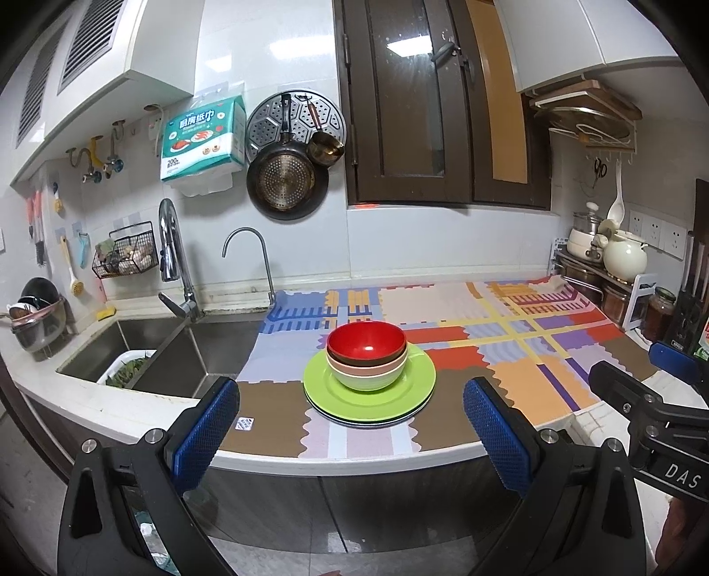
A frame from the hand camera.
Where along the depth axis is the patterned mat at (523, 381), counting from the camera, in mm? Format: JSON
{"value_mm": 401}
Where along the depth axis is the light green bowl at (369, 381), counting from the camera, in mm? Format: JSON
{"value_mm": 376}
Where along the depth axis is the sink at (177, 355), counting from the camera, in mm? Format: JSON
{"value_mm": 660}
Where along the depth axis is the top green plate at (403, 390), counting from the camera, in mm? Format: JSON
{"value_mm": 407}
